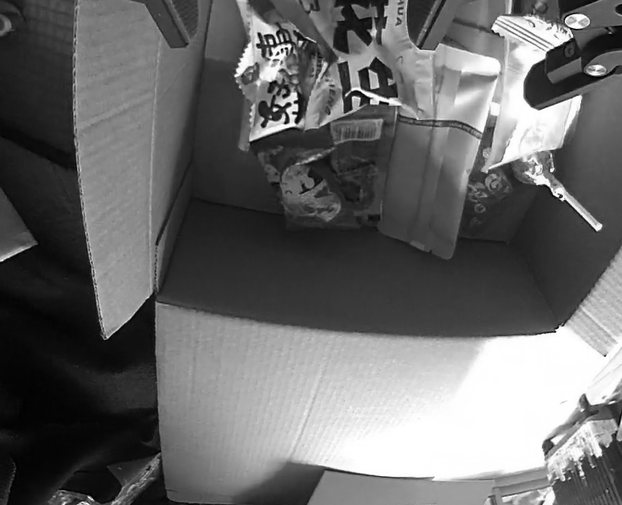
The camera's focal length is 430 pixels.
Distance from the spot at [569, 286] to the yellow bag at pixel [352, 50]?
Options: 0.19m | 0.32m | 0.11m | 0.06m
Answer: 0.19m
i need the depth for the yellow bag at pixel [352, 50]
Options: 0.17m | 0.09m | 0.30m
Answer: 0.17m
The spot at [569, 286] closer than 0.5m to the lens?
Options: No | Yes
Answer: Yes
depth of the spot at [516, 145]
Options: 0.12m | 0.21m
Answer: 0.21m
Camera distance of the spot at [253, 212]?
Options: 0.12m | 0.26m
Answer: 0.26m
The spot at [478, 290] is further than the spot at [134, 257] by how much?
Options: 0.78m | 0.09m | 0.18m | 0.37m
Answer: 0.09m
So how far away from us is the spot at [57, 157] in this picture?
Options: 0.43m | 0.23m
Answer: 0.23m
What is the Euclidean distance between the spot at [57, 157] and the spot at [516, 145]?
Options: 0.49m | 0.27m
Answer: 0.27m
